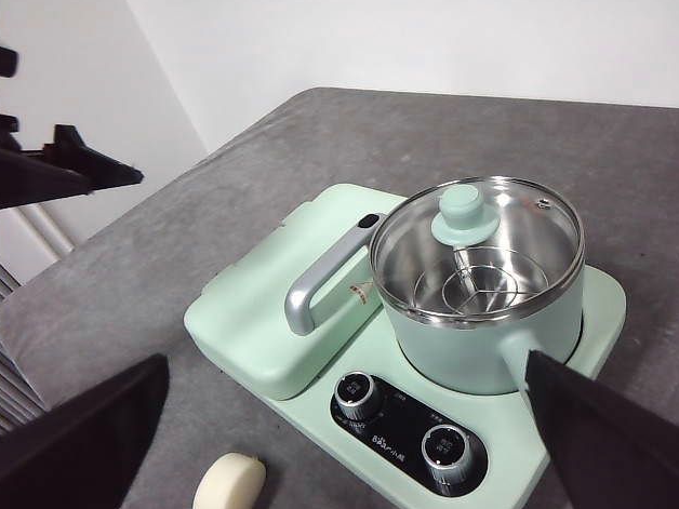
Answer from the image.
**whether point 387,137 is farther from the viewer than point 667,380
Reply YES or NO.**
YES.

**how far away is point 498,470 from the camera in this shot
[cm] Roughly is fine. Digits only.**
33

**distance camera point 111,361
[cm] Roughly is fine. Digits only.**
62

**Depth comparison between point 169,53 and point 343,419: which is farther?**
point 169,53

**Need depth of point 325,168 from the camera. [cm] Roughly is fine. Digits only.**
82

